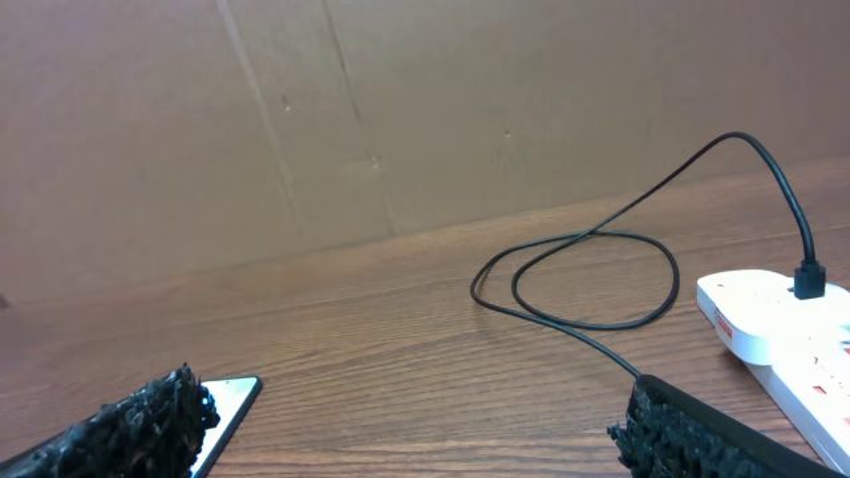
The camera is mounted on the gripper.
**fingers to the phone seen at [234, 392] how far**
The gap from the gripper tips to the phone seen at [234, 392] is around 375 mm.

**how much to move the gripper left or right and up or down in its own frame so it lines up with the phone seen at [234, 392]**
The sideways and vertical offset from the gripper's axis to the phone seen at [234, 392] is 178 mm left and 231 mm down.

